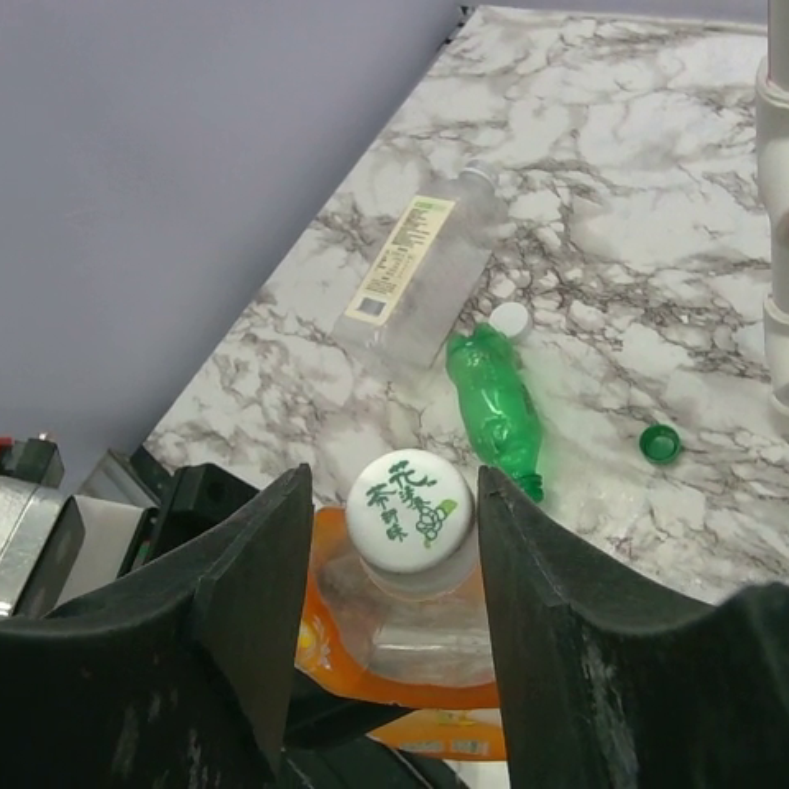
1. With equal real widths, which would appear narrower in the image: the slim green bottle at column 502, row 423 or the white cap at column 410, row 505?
The slim green bottle
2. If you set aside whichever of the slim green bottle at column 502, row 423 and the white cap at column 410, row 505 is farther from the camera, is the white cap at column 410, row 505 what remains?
Yes
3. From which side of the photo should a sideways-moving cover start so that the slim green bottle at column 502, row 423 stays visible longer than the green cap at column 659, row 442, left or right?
Right
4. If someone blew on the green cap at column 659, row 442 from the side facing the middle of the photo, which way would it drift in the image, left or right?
Right
